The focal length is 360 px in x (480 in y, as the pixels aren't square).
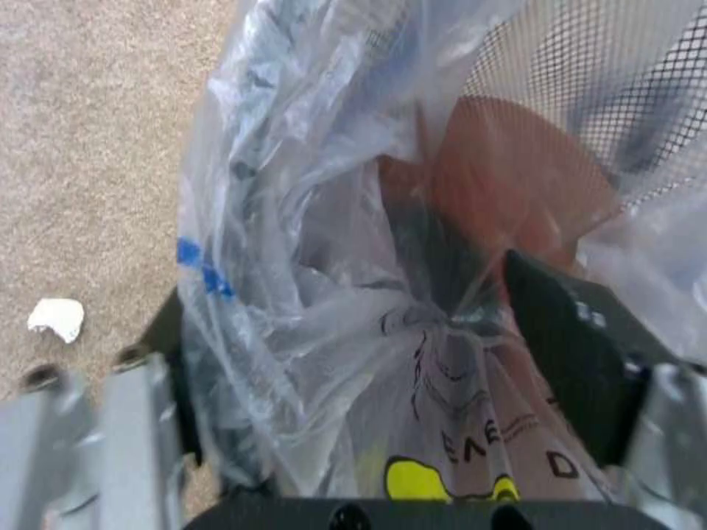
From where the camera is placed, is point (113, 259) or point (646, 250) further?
point (113, 259)

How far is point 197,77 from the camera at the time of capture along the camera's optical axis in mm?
351

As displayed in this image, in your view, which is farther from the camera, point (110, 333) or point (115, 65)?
point (115, 65)

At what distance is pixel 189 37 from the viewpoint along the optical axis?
0.356 meters

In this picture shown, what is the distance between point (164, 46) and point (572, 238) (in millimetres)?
377

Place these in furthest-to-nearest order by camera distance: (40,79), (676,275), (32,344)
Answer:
(40,79)
(32,344)
(676,275)

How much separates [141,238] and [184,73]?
0.128 m

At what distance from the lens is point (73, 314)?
29.9 centimetres

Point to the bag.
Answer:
(331,243)

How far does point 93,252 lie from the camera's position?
312 millimetres

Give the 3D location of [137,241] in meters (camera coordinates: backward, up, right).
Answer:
(-0.318, 0.014, -0.195)

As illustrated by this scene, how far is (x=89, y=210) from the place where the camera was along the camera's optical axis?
1.041ft

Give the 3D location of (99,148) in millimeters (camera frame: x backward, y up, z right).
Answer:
(-327, 79, -235)

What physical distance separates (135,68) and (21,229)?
14.7 cm

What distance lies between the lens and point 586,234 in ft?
0.673

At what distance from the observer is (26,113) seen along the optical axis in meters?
0.325

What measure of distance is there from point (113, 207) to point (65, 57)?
124mm

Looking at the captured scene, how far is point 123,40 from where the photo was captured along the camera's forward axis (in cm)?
34.6
